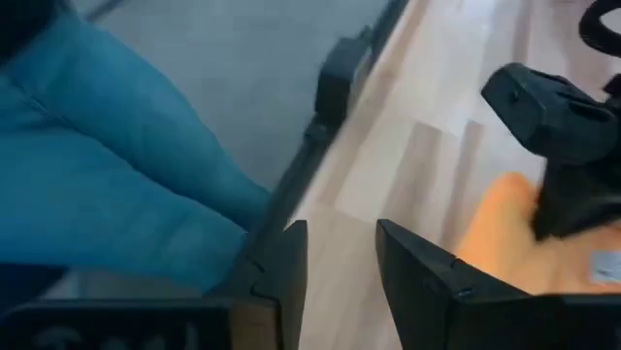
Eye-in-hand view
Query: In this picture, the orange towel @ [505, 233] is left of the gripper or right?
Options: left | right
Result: right
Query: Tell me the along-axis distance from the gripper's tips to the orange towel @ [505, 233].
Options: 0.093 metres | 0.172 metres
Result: 0.093 metres
